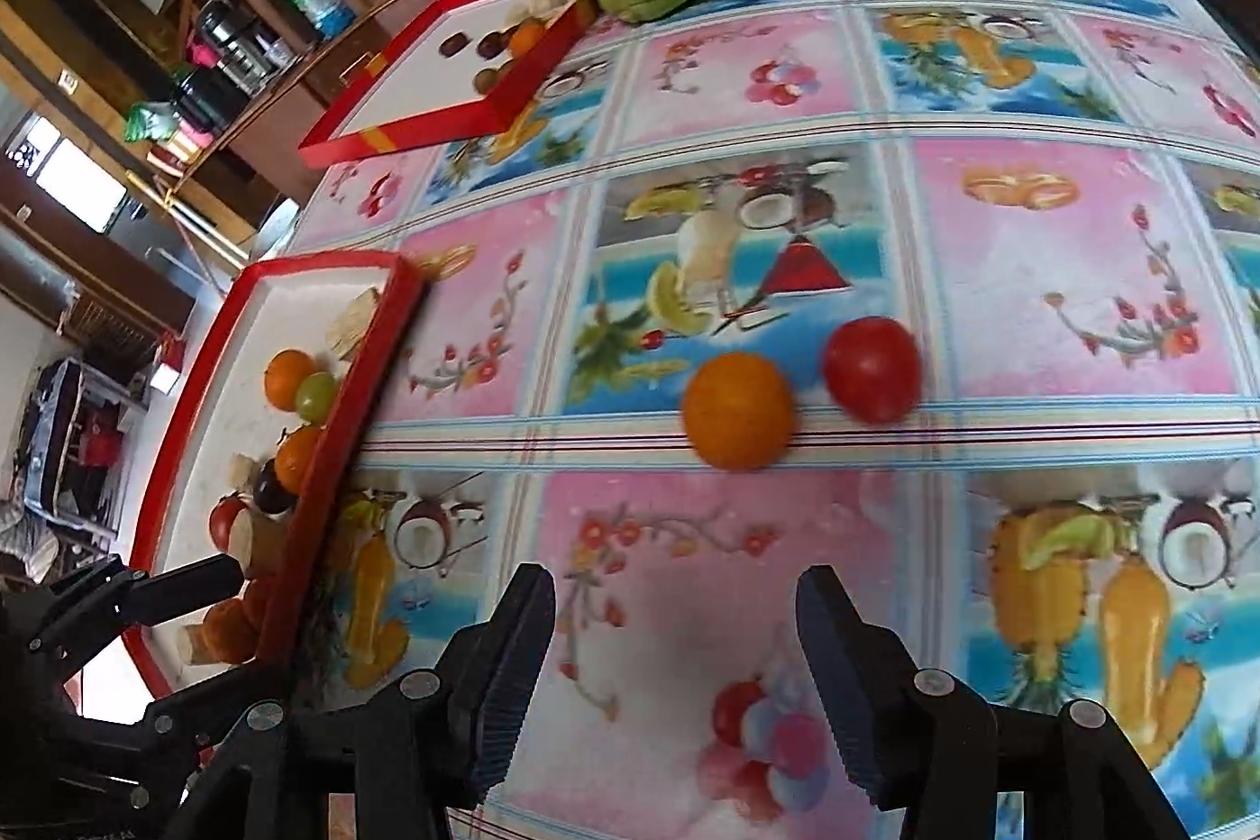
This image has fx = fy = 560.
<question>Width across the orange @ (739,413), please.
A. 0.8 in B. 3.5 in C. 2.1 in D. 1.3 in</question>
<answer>D</answer>
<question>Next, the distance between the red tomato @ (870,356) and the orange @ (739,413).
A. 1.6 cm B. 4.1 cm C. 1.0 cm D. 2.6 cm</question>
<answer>B</answer>
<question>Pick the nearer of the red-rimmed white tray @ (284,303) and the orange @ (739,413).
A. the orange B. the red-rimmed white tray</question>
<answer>A</answer>
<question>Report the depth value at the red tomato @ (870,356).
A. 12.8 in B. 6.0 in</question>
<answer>B</answer>
